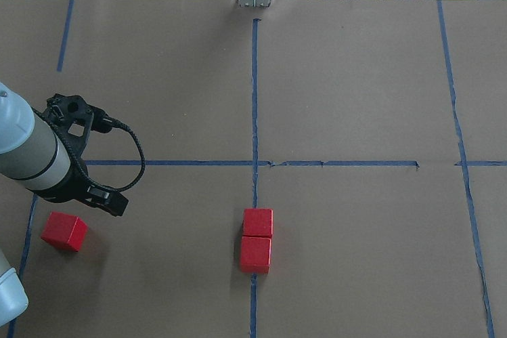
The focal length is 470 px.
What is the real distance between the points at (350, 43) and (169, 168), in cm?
46.7
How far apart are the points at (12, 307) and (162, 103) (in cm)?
55.5
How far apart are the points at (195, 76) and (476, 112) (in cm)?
57.0
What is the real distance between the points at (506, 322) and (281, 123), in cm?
53.6
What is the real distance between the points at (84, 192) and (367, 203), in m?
0.49
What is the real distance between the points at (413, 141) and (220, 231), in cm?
41.4
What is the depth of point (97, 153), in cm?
90.0
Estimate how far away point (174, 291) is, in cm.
81.1
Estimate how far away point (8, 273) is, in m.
0.50
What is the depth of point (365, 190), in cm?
88.4
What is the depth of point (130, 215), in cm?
85.8
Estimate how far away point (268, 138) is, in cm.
91.9
